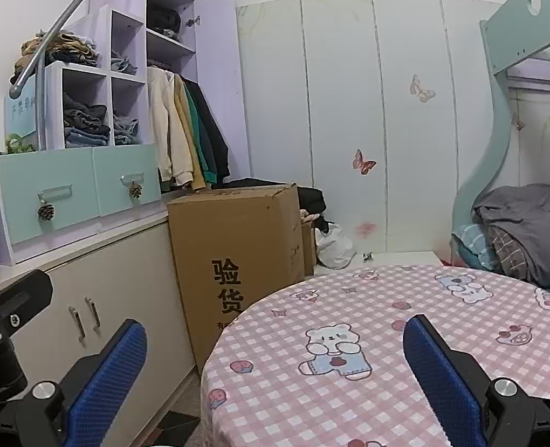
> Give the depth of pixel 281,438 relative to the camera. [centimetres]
Approximately 25.6 centimetres.
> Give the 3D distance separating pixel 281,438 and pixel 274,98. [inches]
Approximately 66.2 inches.
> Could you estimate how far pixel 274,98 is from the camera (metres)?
Approximately 1.698 metres.
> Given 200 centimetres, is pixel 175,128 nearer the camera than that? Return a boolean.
True
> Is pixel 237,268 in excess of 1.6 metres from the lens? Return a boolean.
False
